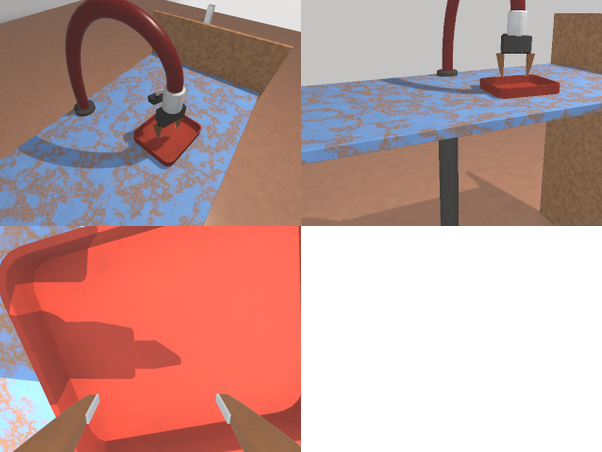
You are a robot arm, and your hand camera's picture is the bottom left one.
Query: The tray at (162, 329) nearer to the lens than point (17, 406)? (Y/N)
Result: Y
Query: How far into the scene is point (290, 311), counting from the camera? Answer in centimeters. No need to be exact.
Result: 15 centimeters
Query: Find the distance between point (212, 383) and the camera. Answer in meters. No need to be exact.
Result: 0.17 meters
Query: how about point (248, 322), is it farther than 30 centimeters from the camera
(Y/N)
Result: N
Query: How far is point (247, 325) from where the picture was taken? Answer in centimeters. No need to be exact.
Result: 16 centimeters
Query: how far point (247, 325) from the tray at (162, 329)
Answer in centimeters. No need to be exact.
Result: 7 centimeters
